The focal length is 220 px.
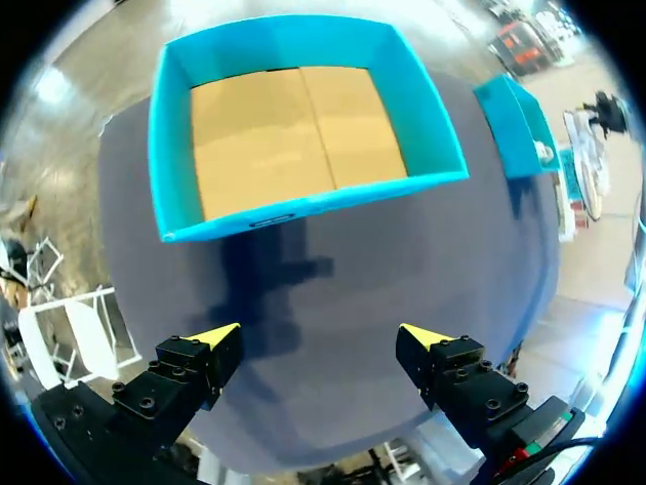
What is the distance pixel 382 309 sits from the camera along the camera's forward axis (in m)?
0.369

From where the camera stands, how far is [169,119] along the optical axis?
0.623 ft

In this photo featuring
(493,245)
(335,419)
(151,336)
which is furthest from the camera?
(493,245)

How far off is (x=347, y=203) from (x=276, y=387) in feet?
1.127

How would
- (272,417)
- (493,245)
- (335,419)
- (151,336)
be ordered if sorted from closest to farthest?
(151,336) → (272,417) → (335,419) → (493,245)

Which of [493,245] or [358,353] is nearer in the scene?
[358,353]

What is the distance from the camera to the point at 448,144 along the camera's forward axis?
247 millimetres

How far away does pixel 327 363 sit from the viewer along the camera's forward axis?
351 millimetres

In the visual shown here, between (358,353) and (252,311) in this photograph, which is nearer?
(252,311)

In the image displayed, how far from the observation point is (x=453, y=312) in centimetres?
41.3

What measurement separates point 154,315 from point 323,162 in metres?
0.395

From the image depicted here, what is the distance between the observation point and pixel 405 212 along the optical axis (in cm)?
37.3

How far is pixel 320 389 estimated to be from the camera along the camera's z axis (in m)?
0.351

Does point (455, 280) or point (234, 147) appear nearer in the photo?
point (234, 147)

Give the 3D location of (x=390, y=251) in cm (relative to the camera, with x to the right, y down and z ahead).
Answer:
(11.8, 1.6, 36.8)

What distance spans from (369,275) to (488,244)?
1.168ft

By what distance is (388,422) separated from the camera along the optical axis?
39.4cm

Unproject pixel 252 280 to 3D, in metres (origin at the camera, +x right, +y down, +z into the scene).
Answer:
(-0.108, 0.058, 0.319)

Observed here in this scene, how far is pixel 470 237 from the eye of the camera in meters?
0.417

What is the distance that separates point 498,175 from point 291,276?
2.027 ft

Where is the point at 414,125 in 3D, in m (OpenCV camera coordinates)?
(0.152, -0.194, 0.299)

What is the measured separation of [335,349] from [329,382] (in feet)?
0.263

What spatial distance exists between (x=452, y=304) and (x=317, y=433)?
1.410ft
